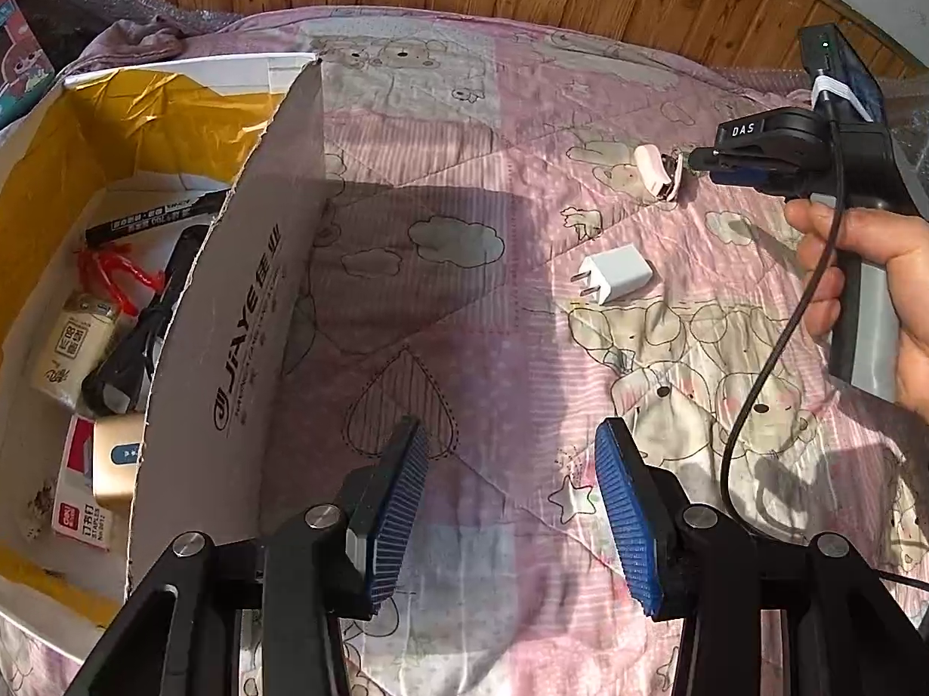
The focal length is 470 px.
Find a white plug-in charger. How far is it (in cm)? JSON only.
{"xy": [617, 272], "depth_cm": 31.5}
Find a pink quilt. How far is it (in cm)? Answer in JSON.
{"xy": [481, 159], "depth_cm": 38.1}
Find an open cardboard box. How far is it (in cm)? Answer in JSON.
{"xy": [239, 325], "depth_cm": 17.7}
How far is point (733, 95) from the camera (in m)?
0.607
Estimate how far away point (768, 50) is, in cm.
56.9
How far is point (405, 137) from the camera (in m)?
0.382
